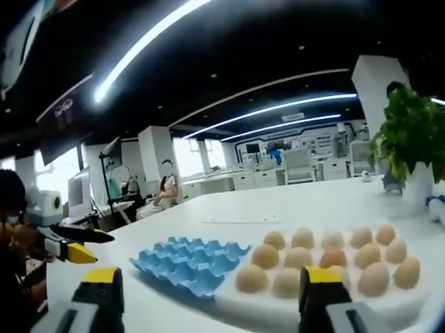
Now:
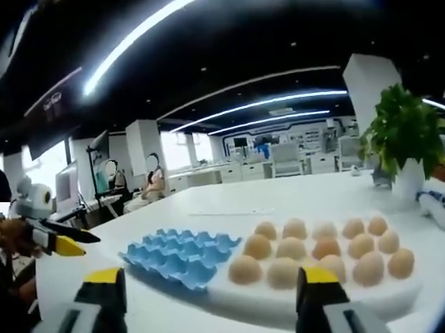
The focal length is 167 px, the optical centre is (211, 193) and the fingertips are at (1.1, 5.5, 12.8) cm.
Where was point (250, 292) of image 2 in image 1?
[256, 301]
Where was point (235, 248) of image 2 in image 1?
[243, 257]
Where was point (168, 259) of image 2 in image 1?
[178, 267]
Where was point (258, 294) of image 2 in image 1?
[265, 303]
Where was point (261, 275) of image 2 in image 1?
[268, 284]
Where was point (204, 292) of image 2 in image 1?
[211, 299]
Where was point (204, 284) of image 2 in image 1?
[211, 292]
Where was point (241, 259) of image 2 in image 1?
[249, 269]
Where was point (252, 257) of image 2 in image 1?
[259, 267]
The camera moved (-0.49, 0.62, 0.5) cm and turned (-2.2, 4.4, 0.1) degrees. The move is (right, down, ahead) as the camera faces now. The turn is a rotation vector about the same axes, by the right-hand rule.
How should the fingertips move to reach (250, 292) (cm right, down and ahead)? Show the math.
Same point in image 1: (256, 301)
Lens distortion: too large to triangulate
Depth by eye ≈ 15.9 cm
Right of the camera ≈ 4.3 cm
Down from the camera ≈ 11.2 cm
Offset = (right, down, depth) − fingertips = (4.3, 11.2, 15.9) − (1.1, 5.5, 12.8) = (3.2, 5.7, 3.1) cm
Is that point where the fingertips would close? no
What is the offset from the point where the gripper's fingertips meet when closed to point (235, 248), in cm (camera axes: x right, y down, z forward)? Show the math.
Same point in image 1: (243, 257)
Lens distortion: small
Without the rotation = (243, 257) rotated by (2.2, -4.4, -0.1) degrees = (230, 249)
Shift in x = 230 − 235 = -5 px, too small to triangulate
Depth by eye ≈ 25.9 cm
Right of the camera ≈ 3.8 cm
Down from the camera ≈ 9.0 cm
Offset = (right, down, depth) − fingertips = (3.8, 9.0, 25.9) − (1.1, 5.5, 12.8) = (2.7, 3.5, 13.1) cm
Is that point where the fingertips would close? no
